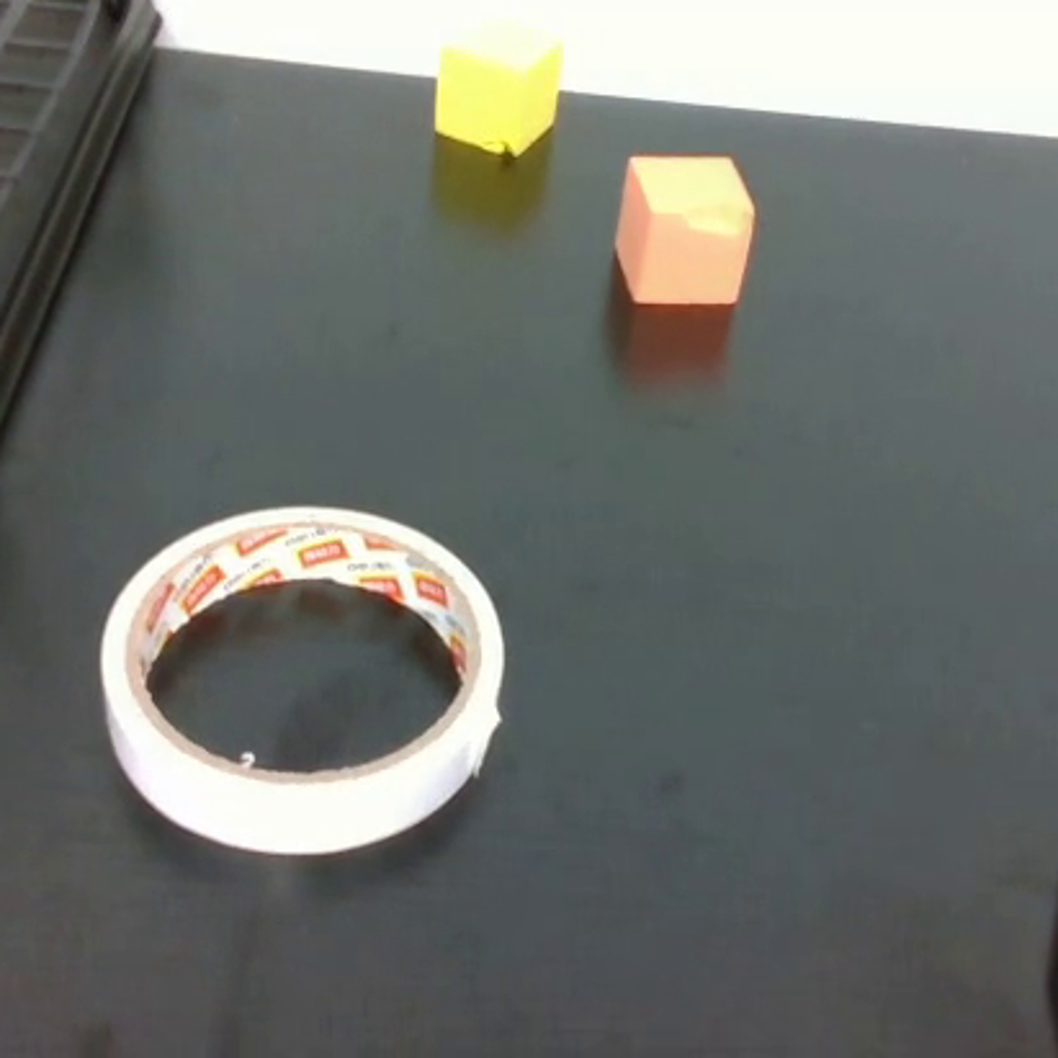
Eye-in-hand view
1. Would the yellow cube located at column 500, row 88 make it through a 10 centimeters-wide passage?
yes
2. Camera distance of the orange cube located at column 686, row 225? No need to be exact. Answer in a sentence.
It's about 53 centimeters away.
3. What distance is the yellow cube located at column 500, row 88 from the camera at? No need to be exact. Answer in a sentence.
It's about 59 centimeters away.
